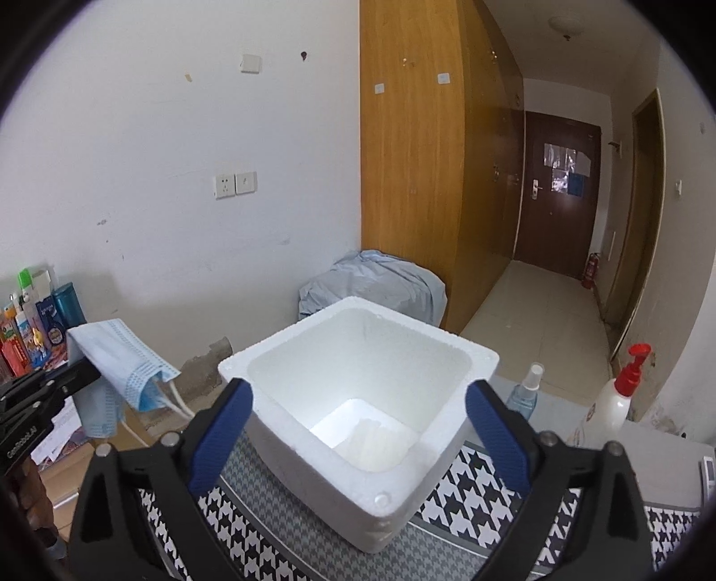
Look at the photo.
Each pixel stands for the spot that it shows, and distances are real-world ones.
The estimated distance from the spot at (426, 527) to the spot at (430, 218) is 128.8 centimetres.
The spot at (557, 374) has a depth from the camera of 138.2 centimetres.
In this photo, of the spot at (196, 322) and the spot at (318, 171), the more distant one is the spot at (318, 171).
Given the spot at (431, 429) and the spot at (426, 527), the farther one from the lens is the spot at (426, 527).
